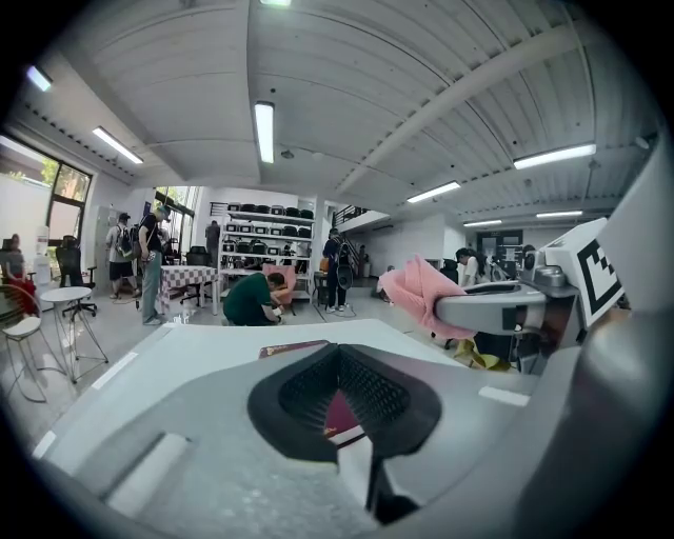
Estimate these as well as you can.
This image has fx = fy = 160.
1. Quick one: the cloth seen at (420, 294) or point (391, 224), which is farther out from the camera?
point (391, 224)
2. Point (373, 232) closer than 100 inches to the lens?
no
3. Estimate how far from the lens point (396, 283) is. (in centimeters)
17.1 centimeters
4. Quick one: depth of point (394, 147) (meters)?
2.001 meters
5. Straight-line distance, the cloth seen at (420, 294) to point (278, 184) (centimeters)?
427.7 centimeters
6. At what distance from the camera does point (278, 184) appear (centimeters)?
357.3 centimeters
